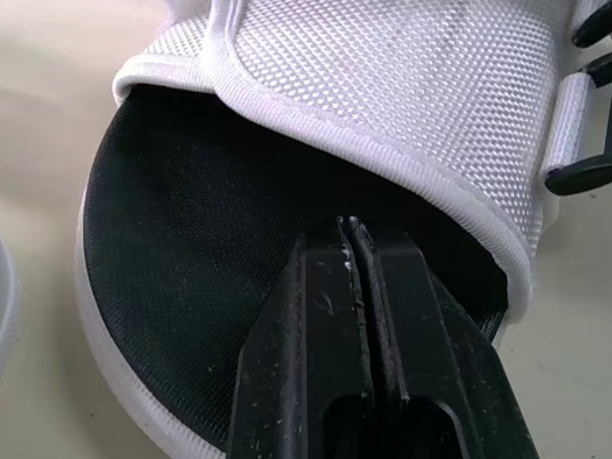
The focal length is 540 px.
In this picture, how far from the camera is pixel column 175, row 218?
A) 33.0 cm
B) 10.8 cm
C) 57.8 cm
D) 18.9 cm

B)

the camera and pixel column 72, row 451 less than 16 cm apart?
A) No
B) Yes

B)

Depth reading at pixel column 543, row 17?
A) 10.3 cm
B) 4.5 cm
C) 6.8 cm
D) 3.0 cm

A)

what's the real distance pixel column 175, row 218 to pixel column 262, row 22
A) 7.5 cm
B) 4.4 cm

B)

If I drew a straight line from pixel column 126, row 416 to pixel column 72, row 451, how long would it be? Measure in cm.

1.0 cm.

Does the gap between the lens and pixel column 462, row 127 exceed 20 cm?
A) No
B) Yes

A)

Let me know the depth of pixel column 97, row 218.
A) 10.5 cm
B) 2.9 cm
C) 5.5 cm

A)

